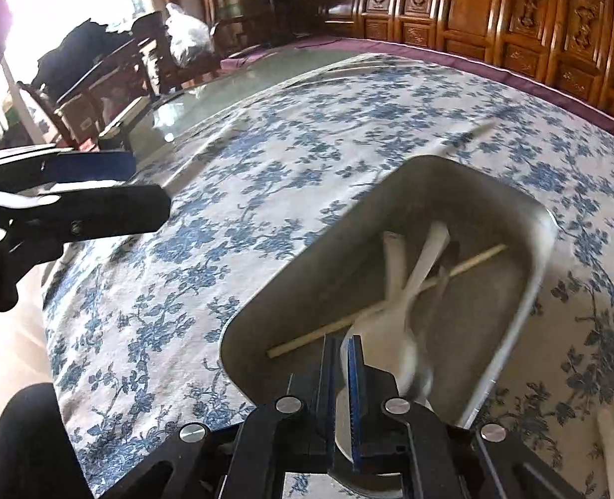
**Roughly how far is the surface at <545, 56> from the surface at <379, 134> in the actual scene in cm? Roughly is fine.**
99

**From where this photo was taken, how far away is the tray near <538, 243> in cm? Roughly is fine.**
17

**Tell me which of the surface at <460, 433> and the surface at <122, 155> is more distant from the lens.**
surface at <122, 155>

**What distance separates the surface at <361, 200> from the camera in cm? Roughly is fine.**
19

